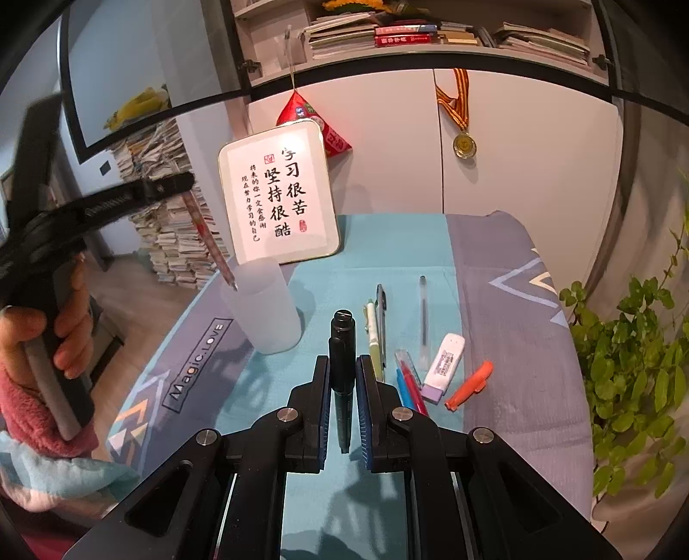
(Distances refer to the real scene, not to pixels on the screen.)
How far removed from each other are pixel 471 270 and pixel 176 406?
0.448m

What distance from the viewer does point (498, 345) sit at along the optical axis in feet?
0.854

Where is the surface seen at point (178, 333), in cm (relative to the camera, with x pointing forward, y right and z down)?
(37.2, -26.8, 6.4)

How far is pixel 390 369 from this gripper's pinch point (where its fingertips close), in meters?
0.157

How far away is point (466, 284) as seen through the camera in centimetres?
33.9

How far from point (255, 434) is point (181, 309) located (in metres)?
1.534

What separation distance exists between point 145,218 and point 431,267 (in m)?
1.544

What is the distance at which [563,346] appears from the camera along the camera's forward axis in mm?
231

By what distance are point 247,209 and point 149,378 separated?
1.069 ft

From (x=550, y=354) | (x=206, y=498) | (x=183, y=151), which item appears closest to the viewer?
(x=206, y=498)

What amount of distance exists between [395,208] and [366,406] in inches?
27.60

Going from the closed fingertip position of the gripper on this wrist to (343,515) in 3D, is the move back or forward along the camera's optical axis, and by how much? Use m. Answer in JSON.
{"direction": "forward", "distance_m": 0.036}

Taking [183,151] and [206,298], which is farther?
[183,151]

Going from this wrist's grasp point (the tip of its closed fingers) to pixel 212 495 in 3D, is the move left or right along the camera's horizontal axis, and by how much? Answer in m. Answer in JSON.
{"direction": "left", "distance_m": 0.036}

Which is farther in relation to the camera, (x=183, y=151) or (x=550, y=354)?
(x=183, y=151)

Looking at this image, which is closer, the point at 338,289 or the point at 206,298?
the point at 338,289

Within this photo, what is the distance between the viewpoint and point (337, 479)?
19.3cm

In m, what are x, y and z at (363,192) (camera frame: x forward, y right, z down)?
(0.706, 0.060, -0.286)

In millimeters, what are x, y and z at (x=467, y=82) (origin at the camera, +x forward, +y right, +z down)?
(407, 285, -483)

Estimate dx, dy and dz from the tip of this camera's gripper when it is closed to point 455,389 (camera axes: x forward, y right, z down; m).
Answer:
(0.107, 0.112, 0.059)

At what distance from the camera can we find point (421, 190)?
0.649 meters

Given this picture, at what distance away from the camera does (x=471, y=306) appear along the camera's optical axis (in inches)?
12.23

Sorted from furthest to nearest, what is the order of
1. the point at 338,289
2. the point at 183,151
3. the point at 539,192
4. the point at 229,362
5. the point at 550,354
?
the point at 183,151
the point at 539,192
the point at 338,289
the point at 229,362
the point at 550,354

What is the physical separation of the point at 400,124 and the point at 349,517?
2.370 ft

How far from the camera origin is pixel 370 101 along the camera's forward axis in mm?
519

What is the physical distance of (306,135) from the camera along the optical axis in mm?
386

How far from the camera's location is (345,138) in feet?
1.988
